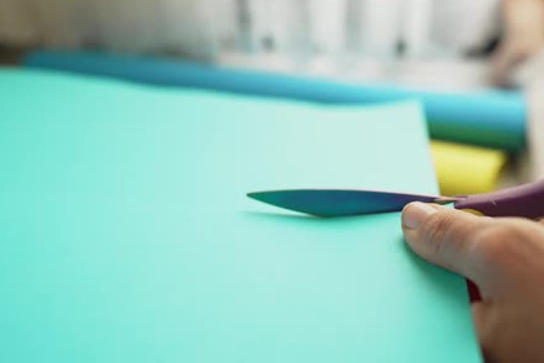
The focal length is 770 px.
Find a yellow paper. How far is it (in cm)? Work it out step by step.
Location: (467, 168)
Endpoints: (434, 164), (500, 172)
Size in the image = sqrt((500 - 434)^2 + (172 - 164)^2) = 66 px
Real size ≈ 5.4 cm
Depth = focal length * real size / size in the image = 770 * 5.4 / 66 = 63.0 cm
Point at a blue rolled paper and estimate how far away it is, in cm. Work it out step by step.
Location: (440, 107)
Endpoints: (31, 54), (523, 122)
Size in the image = sqrt((523 - 31)^2 + (122 - 54)^2) = 497 px
Real size ≈ 46.5 cm
Depth = focal length * real size / size in the image = 770 * 46.5 / 497 = 72.0 cm
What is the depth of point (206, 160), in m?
0.54
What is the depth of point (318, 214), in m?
0.47
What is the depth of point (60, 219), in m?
0.48
